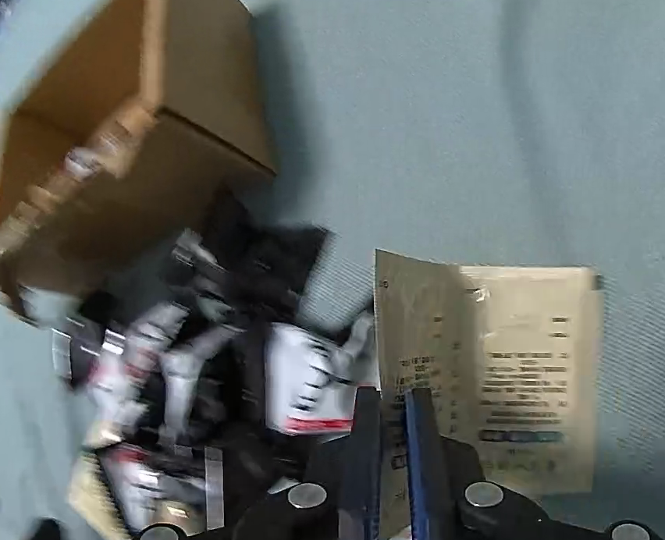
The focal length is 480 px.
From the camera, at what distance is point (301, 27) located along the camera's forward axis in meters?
0.243

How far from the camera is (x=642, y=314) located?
0.449 ft

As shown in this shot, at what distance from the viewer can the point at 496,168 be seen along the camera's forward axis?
0.174 metres

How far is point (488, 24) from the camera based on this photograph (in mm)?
185

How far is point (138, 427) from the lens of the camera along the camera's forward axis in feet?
0.738

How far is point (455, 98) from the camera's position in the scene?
0.615 feet

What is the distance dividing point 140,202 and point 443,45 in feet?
0.512

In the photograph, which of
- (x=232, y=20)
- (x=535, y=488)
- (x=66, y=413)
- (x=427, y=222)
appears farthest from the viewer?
(x=66, y=413)

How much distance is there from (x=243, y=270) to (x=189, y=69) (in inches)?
3.71

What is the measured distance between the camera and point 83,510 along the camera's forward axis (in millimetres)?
281

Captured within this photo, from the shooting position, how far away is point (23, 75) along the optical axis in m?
0.529

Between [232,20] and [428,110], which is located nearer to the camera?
[428,110]

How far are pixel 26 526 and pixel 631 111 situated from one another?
1.735ft

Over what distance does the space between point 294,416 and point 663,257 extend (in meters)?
0.150

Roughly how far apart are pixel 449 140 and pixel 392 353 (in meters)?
0.099

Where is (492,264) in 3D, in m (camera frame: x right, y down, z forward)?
(0.058, -0.002, 0.168)

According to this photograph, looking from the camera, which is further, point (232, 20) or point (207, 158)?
point (232, 20)

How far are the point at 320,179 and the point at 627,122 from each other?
13.3cm

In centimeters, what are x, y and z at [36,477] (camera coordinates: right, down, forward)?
(-25.7, 17.0, 32.4)

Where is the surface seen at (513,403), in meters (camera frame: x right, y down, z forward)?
(0.062, 0.046, 0.153)

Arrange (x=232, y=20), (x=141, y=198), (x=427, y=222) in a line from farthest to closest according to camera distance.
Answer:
(x=232, y=20) → (x=141, y=198) → (x=427, y=222)

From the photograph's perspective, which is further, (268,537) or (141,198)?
(141,198)

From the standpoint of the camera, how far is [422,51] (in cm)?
20.0
